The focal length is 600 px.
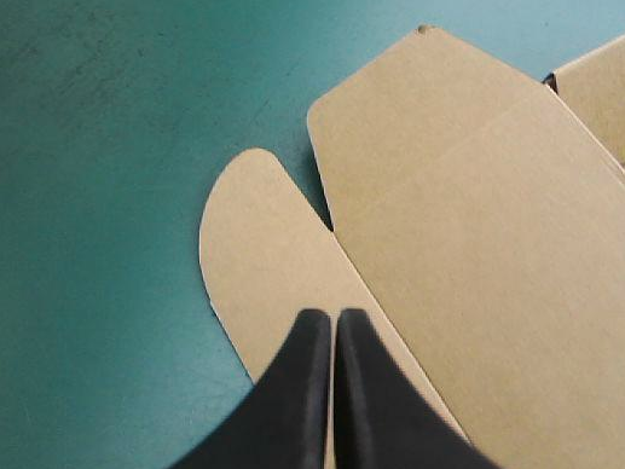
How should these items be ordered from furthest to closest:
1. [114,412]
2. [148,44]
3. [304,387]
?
[148,44]
[114,412]
[304,387]

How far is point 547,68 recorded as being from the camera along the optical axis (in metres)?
0.540

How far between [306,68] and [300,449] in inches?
18.88

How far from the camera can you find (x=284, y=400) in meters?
0.086

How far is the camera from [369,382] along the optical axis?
0.091 metres

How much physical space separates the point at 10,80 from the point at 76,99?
5.6cm

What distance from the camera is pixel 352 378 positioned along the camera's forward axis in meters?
0.093

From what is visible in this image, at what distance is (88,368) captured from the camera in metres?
0.408

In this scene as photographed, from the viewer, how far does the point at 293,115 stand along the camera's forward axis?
500 millimetres

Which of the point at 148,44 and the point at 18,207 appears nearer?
the point at 18,207

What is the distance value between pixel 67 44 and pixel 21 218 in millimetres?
165

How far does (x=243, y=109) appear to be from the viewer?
1.639 ft

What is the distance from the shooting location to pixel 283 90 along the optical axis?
1.674 ft

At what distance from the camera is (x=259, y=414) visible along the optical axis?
0.082m

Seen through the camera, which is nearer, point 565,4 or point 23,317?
point 23,317

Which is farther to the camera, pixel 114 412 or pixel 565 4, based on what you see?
pixel 565 4

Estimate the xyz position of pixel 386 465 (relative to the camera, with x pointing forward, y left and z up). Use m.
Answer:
(0.070, -0.008, -0.026)

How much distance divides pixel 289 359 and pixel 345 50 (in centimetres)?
47.4

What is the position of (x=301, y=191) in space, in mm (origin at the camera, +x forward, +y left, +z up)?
(470, 9, 34)

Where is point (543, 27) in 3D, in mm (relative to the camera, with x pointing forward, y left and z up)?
(560, -221, 199)

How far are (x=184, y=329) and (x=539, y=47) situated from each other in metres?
0.407

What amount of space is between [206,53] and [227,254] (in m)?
0.197

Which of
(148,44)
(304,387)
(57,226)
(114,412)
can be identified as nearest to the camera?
(304,387)
